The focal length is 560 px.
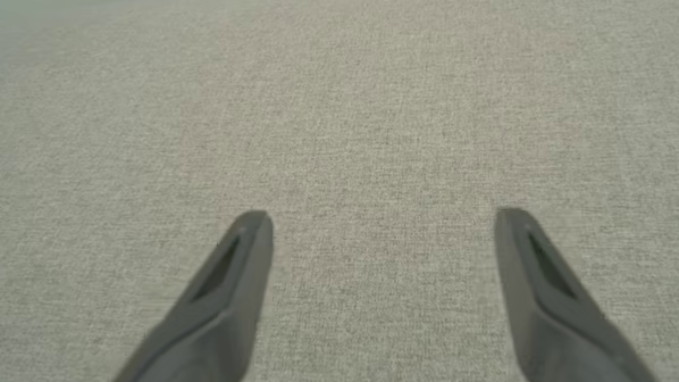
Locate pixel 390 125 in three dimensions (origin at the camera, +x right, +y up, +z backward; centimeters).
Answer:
(2.6, 3.2, -27.8)

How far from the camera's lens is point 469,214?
0.750 ft

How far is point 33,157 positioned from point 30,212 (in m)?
0.048

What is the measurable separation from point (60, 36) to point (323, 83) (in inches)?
10.18

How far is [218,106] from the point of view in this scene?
0.319m

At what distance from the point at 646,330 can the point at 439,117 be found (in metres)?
0.134

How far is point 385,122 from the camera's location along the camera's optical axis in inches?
11.00

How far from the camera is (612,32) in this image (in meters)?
0.306

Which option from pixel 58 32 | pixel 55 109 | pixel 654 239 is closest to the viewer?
pixel 654 239

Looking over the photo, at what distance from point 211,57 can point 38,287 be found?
0.180 metres

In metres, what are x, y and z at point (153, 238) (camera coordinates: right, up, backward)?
(-0.083, -0.021, -0.254)

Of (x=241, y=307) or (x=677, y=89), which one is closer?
(x=241, y=307)

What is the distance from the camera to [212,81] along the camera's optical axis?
340 millimetres

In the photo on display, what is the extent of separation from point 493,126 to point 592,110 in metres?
0.047

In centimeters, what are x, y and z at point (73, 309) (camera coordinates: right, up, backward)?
(-11.0, -4.9, -23.7)

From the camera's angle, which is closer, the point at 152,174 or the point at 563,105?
the point at 563,105

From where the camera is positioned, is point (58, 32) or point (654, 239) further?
point (58, 32)

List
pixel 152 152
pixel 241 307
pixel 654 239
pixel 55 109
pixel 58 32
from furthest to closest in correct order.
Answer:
pixel 58 32
pixel 55 109
pixel 152 152
pixel 654 239
pixel 241 307

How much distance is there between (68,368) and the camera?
21.9 cm

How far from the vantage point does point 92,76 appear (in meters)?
0.377

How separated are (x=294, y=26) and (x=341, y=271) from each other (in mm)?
217

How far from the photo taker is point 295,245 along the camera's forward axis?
23.5 centimetres

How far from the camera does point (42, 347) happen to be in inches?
8.98
